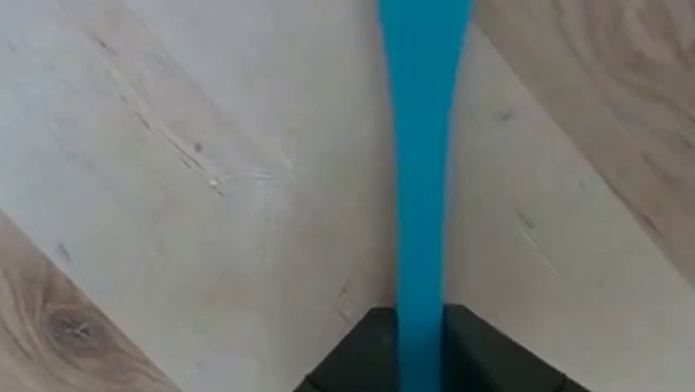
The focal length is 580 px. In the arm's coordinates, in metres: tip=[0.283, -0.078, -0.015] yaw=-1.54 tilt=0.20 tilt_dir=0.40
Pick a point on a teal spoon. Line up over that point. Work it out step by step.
Teal spoon: pixel (424, 119)
Going straight down, the gripper lands at: (423, 331)
Offset right in the picture: about 0.000 m
Offset up in the picture: about 0.040 m
Picture right, in the arm's axes = (cos(yaw), sin(yaw)) = (cos(-1.54), sin(-1.54)) = (0.031, -1.000)
Picture up, in the arm's axes = (-sin(yaw), cos(yaw)) = (1.000, 0.031)
Move = offset right * picture right + offset up * picture up = 0.000 * (0.031, -1.000) + 0.040 * (1.000, 0.031) = (0.040, 0.001) m
Goal = tip + move = (0.283, -0.078) + (0.040, 0.001) = (0.323, -0.077) m
Distance to move = sqrt(0.040^2 + 0.001^2) = 0.040 m
Lined up to begin with (within 0.02 m)? 0.040 >= 0.02, so no
